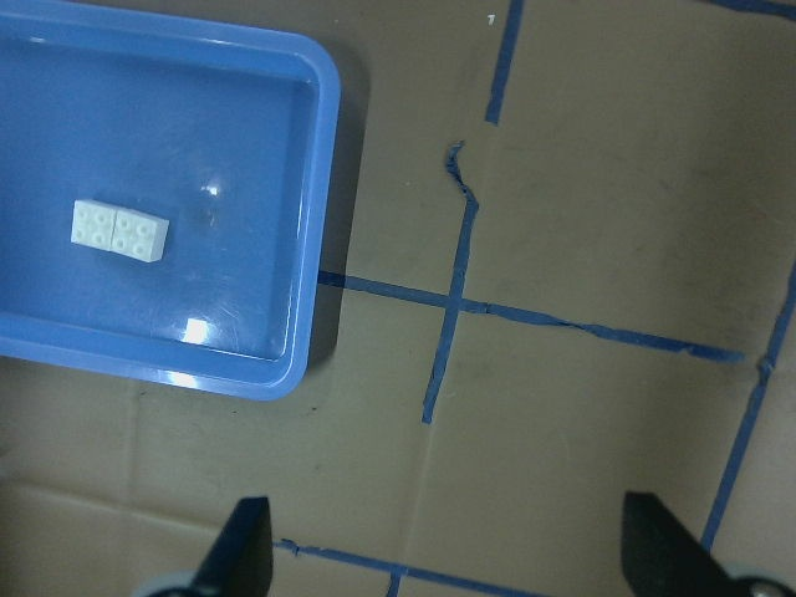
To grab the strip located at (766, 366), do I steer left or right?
Easy: right.
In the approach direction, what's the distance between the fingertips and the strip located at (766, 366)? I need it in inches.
10.4 inches from the fingertips.
